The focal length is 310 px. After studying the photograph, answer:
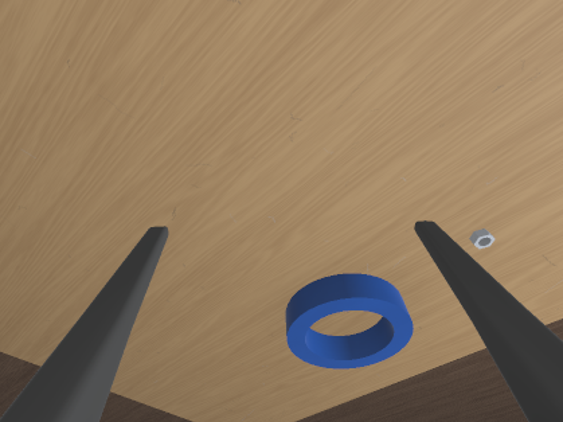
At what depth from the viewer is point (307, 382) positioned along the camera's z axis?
1.220ft

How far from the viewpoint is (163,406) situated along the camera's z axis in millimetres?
403

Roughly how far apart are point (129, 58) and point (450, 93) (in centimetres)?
17.5

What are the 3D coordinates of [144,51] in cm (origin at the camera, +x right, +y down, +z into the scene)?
(-7.1, -8.3, 15.1)

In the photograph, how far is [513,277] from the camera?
26.8 cm

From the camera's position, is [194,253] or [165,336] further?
[165,336]

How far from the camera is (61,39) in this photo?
14.6cm

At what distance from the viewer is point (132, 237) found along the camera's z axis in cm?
22.7

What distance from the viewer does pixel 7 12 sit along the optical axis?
0.452 ft

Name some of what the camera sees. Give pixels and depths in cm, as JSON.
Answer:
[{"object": "nut", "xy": [481, 238], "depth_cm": 23.0}]

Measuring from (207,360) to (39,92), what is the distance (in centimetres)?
29.3

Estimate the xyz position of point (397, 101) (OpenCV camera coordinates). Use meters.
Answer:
(0.065, -0.062, 0.172)

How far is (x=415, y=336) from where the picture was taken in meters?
0.319

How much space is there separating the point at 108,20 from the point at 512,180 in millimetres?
258

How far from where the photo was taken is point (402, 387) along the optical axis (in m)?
2.489

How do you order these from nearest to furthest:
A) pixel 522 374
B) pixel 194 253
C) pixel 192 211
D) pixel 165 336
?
pixel 522 374
pixel 192 211
pixel 194 253
pixel 165 336

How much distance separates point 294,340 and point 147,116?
215 millimetres

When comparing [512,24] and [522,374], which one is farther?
[512,24]
